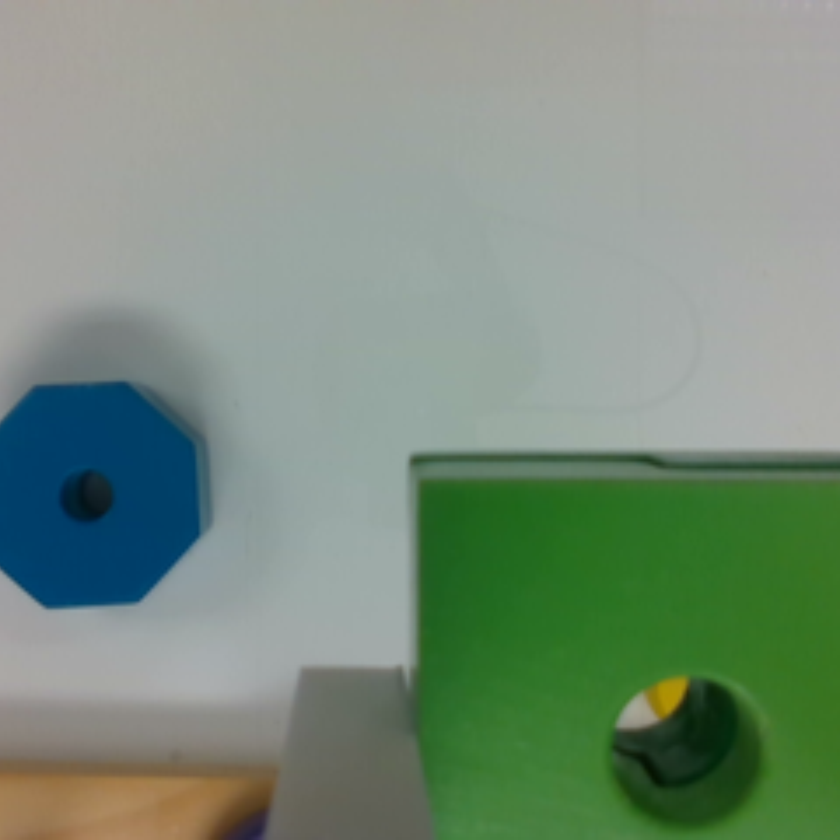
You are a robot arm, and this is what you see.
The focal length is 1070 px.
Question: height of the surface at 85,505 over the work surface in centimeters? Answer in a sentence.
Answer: It's 1.5 cm up.

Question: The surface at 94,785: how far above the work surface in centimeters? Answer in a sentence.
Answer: It's 2.1 cm up.

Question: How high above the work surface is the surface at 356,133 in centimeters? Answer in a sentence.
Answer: Its height is 0.0 cm.

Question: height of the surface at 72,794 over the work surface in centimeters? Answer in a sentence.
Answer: It's 2.1 cm up.

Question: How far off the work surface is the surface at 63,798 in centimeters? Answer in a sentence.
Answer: Its height is 2.1 cm.

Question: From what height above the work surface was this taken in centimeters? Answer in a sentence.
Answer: The camera is at 36.6 cm.

